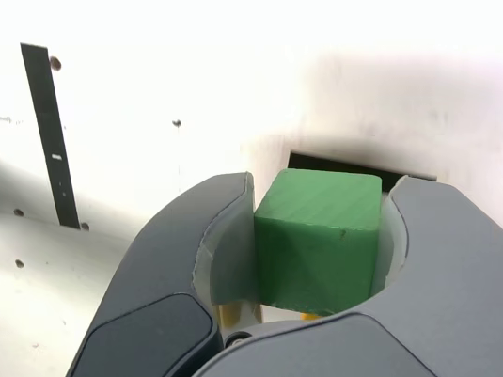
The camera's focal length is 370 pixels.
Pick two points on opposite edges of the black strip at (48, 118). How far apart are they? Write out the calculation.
Actual size: about 14.7 cm
Edge pixels: (33, 46), (72, 227)
Apparent size = sqrt((72 - 33)^2 + (227 - 46)^2) = 185 px
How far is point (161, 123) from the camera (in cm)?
25.5
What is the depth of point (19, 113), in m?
0.27
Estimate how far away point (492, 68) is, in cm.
20.1
